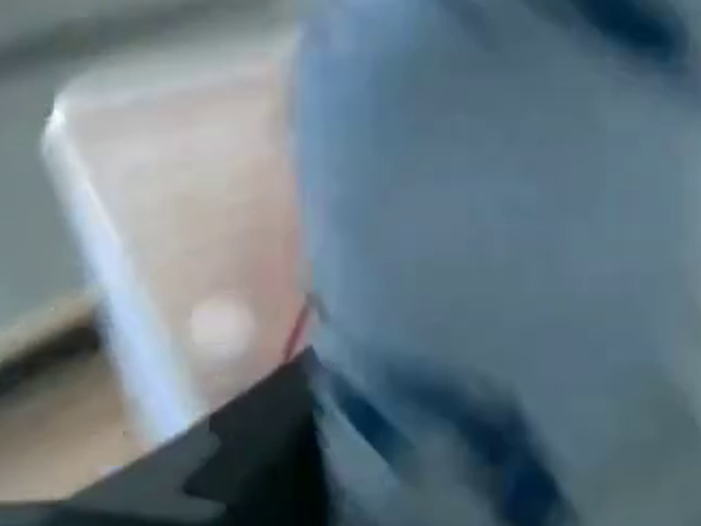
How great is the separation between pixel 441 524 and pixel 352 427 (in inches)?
0.50

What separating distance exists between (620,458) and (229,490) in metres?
0.035

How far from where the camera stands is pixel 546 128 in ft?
0.195

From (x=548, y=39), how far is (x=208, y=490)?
4.9 cm

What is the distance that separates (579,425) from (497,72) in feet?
0.108

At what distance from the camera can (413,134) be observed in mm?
62

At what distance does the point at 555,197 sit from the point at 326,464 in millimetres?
43

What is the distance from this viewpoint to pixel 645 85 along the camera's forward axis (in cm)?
5.8

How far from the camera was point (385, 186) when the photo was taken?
0.064 meters

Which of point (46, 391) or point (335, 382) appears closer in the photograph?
point (335, 382)

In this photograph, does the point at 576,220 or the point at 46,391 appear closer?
the point at 576,220

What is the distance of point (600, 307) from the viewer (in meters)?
0.061

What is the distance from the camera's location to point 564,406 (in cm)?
6.3

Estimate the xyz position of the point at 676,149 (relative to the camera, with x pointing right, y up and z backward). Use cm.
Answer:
(2.9, 1.0, -5.8)

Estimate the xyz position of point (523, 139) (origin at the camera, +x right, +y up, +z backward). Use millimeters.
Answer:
(15, 11, -60)

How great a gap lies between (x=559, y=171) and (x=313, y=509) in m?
0.048

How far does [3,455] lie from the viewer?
17.25 inches

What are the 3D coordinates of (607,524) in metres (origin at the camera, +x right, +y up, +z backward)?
(0.024, -0.025, -0.064)

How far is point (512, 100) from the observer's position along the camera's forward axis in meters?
0.060

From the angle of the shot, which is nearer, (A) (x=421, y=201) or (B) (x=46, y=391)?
(A) (x=421, y=201)

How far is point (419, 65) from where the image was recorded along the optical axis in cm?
6.1
